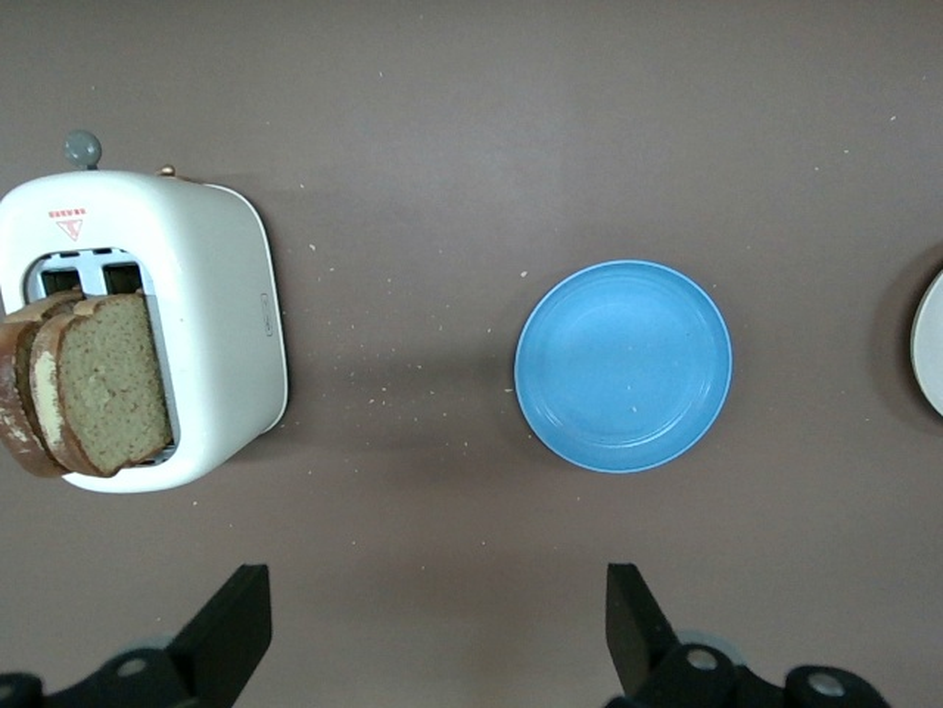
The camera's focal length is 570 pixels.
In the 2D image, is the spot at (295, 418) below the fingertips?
No

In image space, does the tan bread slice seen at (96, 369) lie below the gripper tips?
No

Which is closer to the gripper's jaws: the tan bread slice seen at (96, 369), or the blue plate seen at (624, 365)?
The tan bread slice

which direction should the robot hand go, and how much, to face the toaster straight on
Left by 186 millimetres; up by 122 millimetres

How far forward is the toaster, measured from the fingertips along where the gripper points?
Approx. 229 millimetres

